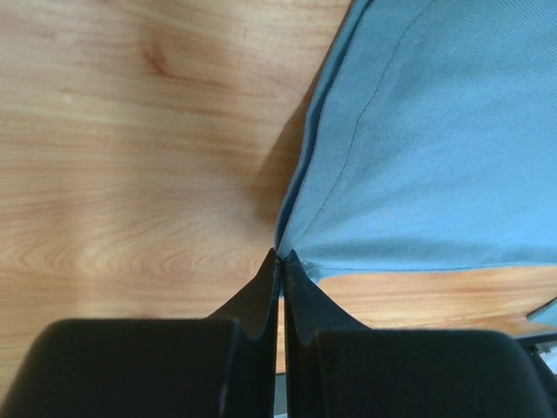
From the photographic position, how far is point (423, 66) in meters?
0.115

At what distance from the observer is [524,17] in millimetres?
112

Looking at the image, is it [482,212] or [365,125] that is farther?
[482,212]

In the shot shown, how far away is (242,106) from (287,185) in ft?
0.138

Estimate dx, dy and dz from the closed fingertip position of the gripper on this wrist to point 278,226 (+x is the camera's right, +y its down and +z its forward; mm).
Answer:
(-2, -14, 2)

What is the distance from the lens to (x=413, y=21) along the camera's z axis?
0.340 ft

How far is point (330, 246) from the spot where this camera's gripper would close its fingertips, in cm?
3.6

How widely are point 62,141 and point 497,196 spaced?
0.206 meters

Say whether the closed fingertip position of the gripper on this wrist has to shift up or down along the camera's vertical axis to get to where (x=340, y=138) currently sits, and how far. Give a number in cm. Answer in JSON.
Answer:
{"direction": "up", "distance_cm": 4.8}

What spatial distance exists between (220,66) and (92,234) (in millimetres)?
84

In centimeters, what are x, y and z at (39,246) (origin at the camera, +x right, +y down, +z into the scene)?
(-9.5, 1.3, 13.0)

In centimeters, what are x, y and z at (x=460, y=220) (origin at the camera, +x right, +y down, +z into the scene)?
(10.3, 0.5, 19.6)

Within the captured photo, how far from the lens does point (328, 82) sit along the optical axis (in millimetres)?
112

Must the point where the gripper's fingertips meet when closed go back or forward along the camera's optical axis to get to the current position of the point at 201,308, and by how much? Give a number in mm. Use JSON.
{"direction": "forward", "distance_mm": 46}

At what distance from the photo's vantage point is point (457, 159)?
155mm

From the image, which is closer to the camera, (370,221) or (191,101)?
(191,101)

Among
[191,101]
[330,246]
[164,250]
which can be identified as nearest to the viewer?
[191,101]

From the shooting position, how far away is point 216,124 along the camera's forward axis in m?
0.113

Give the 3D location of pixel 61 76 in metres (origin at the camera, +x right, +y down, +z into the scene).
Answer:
(-0.060, -0.036, 0.090)

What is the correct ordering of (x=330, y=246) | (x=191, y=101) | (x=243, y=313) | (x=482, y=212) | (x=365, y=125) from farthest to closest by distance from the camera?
1. (x=482, y=212)
2. (x=330, y=246)
3. (x=365, y=125)
4. (x=191, y=101)
5. (x=243, y=313)

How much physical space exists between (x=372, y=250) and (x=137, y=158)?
0.431 ft

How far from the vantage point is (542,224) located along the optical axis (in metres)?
0.229

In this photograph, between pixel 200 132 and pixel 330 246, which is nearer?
pixel 200 132

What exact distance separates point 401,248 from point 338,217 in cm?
6.5

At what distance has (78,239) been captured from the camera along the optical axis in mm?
133

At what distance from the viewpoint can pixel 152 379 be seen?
3.0 centimetres

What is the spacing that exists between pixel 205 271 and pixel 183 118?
0.086 m
